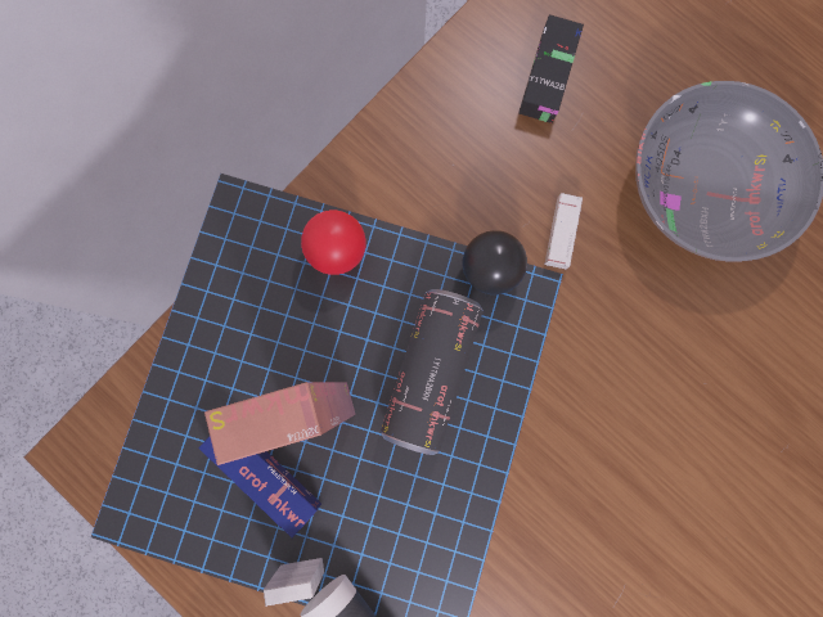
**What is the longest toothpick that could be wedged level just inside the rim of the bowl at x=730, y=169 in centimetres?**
15.6

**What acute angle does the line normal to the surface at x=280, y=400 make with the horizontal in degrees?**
90

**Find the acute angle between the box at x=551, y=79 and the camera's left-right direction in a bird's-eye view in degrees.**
73

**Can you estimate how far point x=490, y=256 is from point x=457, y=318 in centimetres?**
5.9

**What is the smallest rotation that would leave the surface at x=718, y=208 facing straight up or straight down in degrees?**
0

